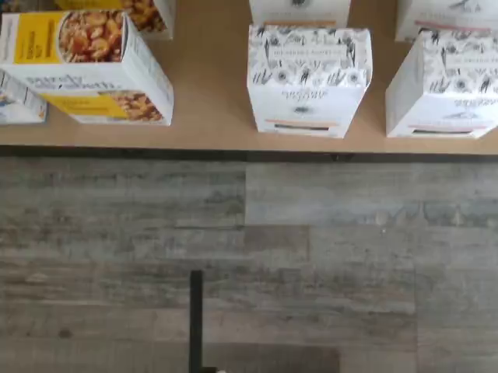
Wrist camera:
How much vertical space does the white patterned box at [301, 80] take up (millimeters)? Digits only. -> 192
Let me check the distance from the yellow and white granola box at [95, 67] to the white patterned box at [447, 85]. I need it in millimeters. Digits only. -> 349
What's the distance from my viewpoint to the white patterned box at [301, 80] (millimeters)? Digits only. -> 469
